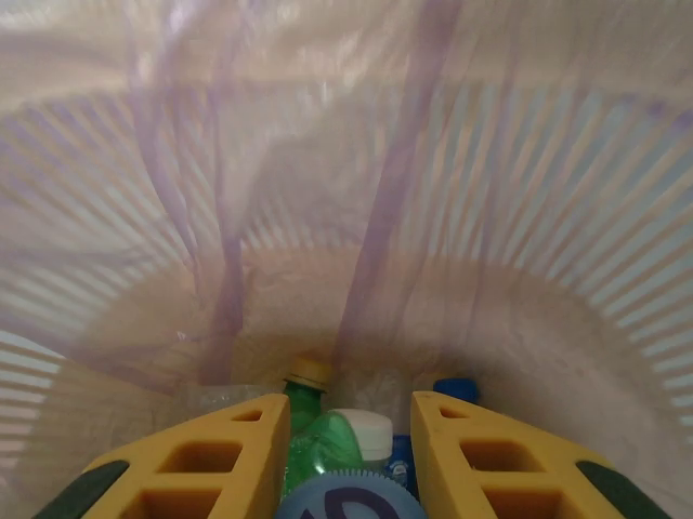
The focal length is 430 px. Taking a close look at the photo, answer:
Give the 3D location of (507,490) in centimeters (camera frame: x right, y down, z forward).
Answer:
(2.2, 3.2, 5.8)

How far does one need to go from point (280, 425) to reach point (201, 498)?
0.070ft

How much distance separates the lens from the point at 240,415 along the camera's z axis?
0.262ft

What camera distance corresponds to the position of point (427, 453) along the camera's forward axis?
73 millimetres

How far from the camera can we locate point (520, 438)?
71mm

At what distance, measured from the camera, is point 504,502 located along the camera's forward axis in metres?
0.06

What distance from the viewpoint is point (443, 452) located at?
0.07 m

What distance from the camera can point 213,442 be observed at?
72 mm

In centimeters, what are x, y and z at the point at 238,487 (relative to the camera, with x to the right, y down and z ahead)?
(-1.5, 3.1, 5.8)

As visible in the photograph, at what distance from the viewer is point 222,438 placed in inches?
2.82

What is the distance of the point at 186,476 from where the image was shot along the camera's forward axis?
0.198ft

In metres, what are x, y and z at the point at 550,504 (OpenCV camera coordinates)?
(0.029, 0.035, 0.060)

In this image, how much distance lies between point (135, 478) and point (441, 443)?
0.05 metres

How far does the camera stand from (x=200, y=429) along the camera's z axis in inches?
2.92

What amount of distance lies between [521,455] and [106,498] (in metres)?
0.06
